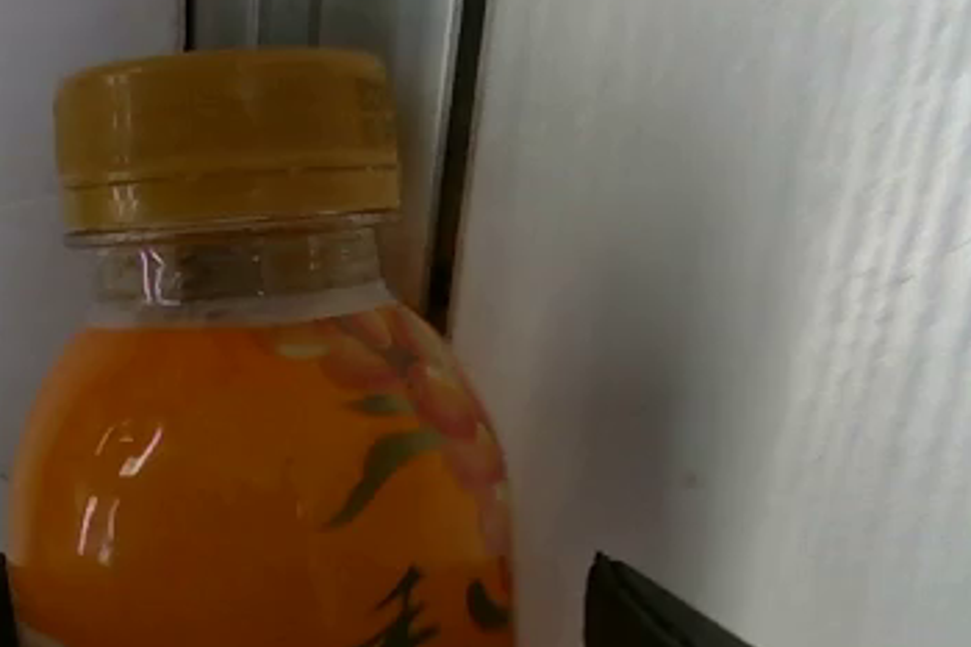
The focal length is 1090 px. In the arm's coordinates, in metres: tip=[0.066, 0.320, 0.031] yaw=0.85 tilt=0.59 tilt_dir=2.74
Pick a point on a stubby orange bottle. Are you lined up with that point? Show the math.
Stubby orange bottle: pixel (262, 540)
Spot straight below the gripper: (307, 581)
Error right in the image: about 0.008 m, ignoring height (the point only appears left of the landing spot because of the viewpoint)
Error up in the image: about 0.026 m
Image right, in the arm's axes = (cos(yaw), sin(yaw)) = (cos(0.85), sin(0.85)) = (0.660, 0.751)
Image up, in the arm's axes = (-sin(yaw), cos(yaw)) = (-0.751, 0.660)
Move = error right * image right + error up * image up = 0.008 * (0.660, 0.751) + 0.026 * (-0.751, 0.660) = (-0.014, 0.023) m
Target = tip + move = (0.066, 0.320) + (-0.014, 0.023) = (0.052, 0.343) m
Distance to move = sqrt((-0.014)^2 + 0.023^2) = 0.027 m
Lined up (within 0.02 m)? 0.027 >= 0.02, so no
